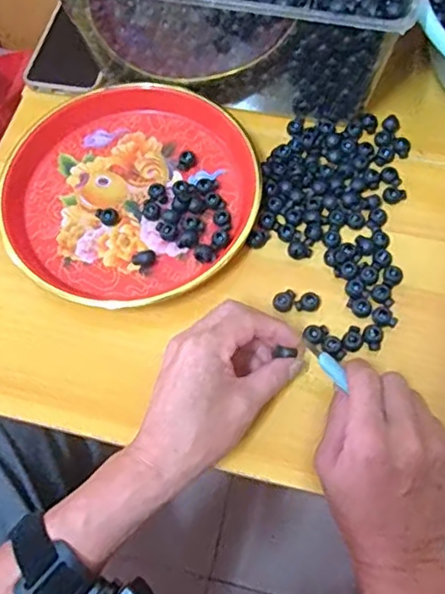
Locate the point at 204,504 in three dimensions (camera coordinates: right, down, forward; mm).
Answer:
(-25, 289, 869)

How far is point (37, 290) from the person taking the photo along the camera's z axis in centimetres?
49.4

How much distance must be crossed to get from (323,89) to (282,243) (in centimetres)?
13.6

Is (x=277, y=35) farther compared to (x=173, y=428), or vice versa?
(x=277, y=35)

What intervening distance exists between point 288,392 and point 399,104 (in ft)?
0.932

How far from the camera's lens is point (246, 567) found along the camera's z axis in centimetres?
85.7

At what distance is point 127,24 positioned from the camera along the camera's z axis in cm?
47.1

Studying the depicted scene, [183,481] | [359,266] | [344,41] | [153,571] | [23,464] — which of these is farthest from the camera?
[153,571]

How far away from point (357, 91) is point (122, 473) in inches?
13.79

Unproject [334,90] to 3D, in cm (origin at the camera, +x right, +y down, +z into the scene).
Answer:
(9.5, -17.6, 48.9)

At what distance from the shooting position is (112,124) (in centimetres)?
54.3

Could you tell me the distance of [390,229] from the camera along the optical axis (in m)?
0.493

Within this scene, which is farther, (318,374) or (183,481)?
(318,374)

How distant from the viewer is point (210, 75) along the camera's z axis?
510 mm

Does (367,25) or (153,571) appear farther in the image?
(153,571)

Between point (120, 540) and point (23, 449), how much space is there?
0.846 feet

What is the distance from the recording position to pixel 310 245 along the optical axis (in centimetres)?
49.2

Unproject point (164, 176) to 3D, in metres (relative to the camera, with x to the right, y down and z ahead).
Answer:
(-0.051, -0.107, 0.521)

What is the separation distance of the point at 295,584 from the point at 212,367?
1.910ft

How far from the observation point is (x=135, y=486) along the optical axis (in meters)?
0.378

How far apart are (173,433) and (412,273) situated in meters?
0.232

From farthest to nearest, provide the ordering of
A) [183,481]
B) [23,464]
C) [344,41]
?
[23,464] → [344,41] → [183,481]

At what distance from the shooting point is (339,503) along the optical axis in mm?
393
